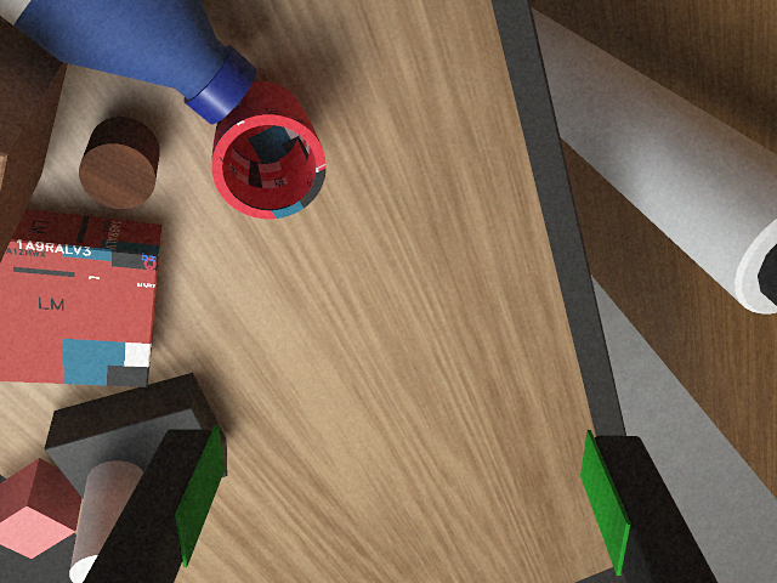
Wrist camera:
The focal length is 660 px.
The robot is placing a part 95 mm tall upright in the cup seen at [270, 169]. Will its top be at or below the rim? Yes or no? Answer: no
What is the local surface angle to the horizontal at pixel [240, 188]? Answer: 88 deg
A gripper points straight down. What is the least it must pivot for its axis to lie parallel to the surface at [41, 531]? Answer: 90 deg
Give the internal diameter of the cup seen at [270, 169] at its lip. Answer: 39 mm
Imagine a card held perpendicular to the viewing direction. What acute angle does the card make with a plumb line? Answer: 52 deg
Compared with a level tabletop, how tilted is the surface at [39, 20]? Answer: 33 deg
